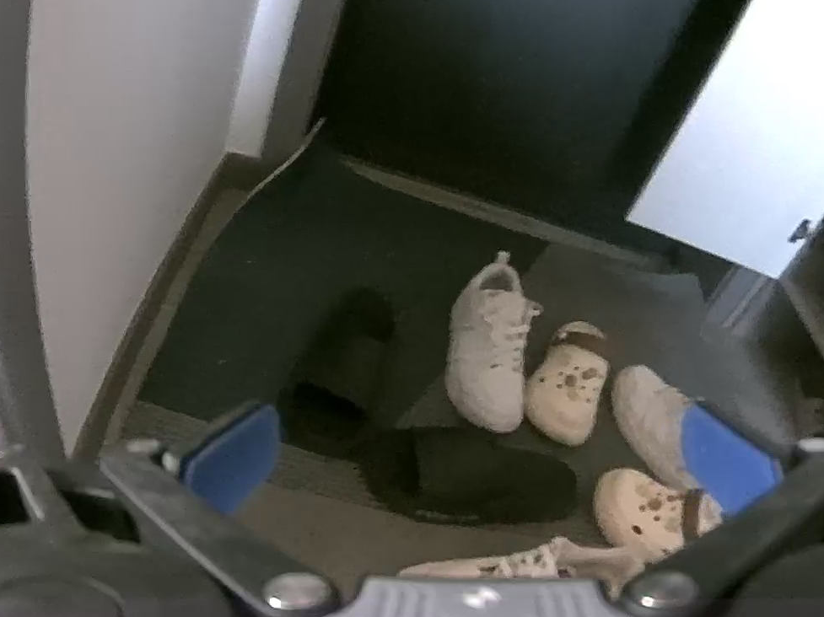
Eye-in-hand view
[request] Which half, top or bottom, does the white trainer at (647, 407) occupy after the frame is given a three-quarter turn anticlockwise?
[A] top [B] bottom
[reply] B
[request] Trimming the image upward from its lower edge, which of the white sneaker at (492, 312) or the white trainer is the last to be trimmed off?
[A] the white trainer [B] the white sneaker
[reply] B
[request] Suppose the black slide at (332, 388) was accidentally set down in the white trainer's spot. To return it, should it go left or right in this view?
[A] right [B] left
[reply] B
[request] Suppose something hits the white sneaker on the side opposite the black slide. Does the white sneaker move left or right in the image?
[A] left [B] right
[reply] A
